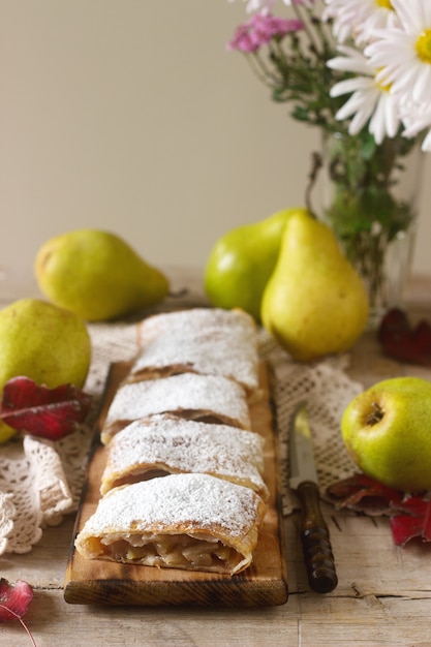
Q1. Looking at this picture, how long is the strudel slice at (x=177, y=525)?
A1. I'd put the strudel slice at (x=177, y=525) at 10.0 centimeters.

Q2. Between the wooden cutting board at (x=178, y=580) and the glass vase, which is at greater depth?
A2. The glass vase is further.

Q3. What length does the glass vase have?
A3. 15.0 centimeters or so.

Q4. how long is the green pear at (x=313, y=293)
A4. 11.3 centimeters, roughly.

Q5. Could you tell me the width of the wooden cutting board at (x=178, y=580)?
A5. About 12.2 centimeters.

Q6. What's the minimum gripper opening that fits around the green pear at (x=313, y=293)?
A6. My estimate is 7.9 centimeters.

Q7. Can you estimate how wide the glass vase actually is?
A7. Something like 7.6 centimeters.

Q8. Looking at this photo, is the knife or the green pear at (x=313, y=293) farther from where the picture was taken?
A8. My answer is the green pear.

